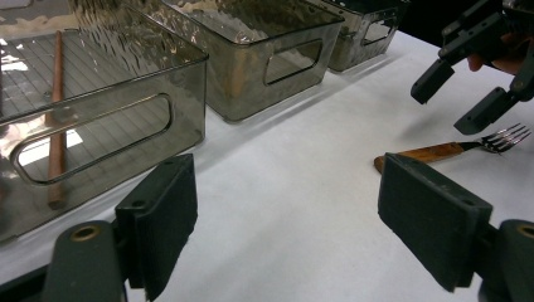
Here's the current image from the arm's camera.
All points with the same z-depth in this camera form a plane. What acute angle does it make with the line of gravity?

44 deg

